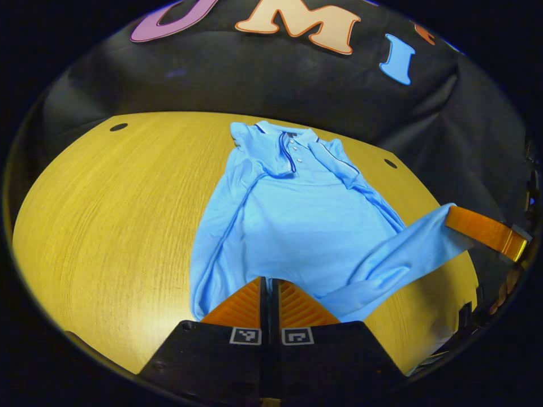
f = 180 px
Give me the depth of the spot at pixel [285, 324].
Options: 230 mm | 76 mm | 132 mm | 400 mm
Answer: 76 mm
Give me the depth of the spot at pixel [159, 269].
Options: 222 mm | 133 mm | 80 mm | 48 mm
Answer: 133 mm
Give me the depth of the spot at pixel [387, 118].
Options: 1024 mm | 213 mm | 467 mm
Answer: 467 mm
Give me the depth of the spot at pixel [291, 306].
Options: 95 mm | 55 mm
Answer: 95 mm
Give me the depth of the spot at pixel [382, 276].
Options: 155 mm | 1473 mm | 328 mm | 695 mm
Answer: 155 mm
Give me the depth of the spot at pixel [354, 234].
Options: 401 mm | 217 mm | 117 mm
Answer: 217 mm
